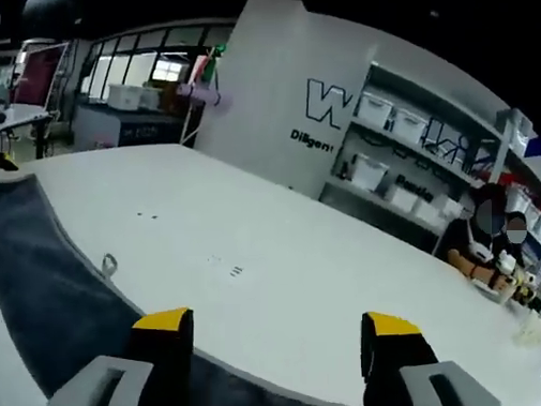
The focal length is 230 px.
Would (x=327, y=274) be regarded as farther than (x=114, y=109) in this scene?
No

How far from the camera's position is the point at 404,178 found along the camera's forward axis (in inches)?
86.68

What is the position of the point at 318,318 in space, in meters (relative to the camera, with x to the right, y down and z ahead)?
(0.072, 0.172, 0.302)

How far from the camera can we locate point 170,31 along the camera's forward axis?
3240mm

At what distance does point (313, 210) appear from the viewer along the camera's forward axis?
2.524 ft

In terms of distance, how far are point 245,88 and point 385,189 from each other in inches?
77.87

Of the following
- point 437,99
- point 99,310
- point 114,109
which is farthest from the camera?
point 114,109

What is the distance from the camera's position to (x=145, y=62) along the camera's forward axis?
3.614m

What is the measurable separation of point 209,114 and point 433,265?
106.57 inches

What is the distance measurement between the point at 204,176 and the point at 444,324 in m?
0.811

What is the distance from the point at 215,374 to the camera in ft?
0.566

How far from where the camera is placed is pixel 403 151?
2138mm

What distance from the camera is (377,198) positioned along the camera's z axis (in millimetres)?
1797

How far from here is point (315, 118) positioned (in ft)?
7.838

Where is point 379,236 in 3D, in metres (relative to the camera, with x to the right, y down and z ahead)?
(0.397, 0.119, 0.753)

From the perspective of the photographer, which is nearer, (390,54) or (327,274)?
(327,274)

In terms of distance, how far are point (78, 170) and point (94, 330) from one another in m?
0.510

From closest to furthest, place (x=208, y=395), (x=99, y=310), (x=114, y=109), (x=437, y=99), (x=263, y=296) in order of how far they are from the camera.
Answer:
(x=208, y=395)
(x=99, y=310)
(x=263, y=296)
(x=437, y=99)
(x=114, y=109)

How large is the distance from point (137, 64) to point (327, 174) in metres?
4.783

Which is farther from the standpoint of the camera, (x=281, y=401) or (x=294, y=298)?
(x=294, y=298)

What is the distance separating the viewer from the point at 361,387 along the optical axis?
195 millimetres

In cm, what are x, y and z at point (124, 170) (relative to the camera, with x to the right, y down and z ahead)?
(-42.5, -9.7, 56.1)

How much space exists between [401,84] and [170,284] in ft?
7.507
